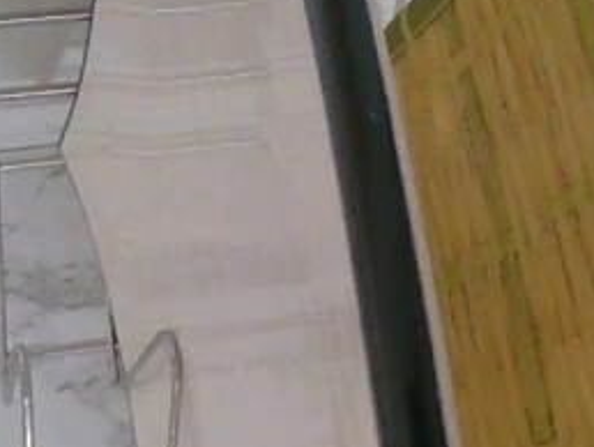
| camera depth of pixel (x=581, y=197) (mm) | 159 |
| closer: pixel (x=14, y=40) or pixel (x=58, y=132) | pixel (x=14, y=40) |
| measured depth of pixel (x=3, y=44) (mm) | 265 |
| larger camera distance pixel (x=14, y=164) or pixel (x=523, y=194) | pixel (x=14, y=164) |
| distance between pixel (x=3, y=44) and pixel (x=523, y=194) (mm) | 160 |
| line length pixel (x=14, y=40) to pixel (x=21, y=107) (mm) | 33 |
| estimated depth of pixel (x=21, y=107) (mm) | 293 |
